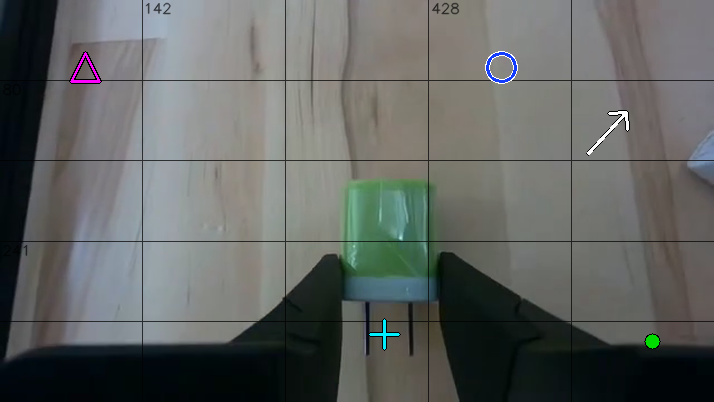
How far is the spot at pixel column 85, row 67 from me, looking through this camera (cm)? About 14.6cm.
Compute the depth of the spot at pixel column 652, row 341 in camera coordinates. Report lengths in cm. About 11.0cm.
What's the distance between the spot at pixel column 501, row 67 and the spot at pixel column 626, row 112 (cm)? About 4.5cm.
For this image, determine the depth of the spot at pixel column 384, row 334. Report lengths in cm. About 11.8cm.
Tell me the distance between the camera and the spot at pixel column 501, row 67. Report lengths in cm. About 13.0cm.
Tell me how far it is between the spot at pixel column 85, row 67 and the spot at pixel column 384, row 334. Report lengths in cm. About 15.8cm.
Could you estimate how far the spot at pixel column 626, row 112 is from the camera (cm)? About 12.3cm.
